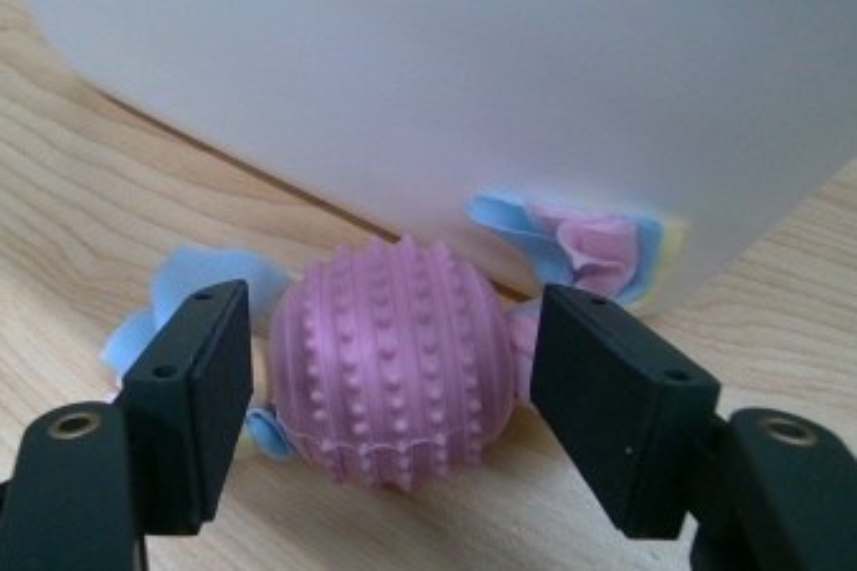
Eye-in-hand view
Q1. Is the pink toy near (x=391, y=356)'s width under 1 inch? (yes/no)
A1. No.

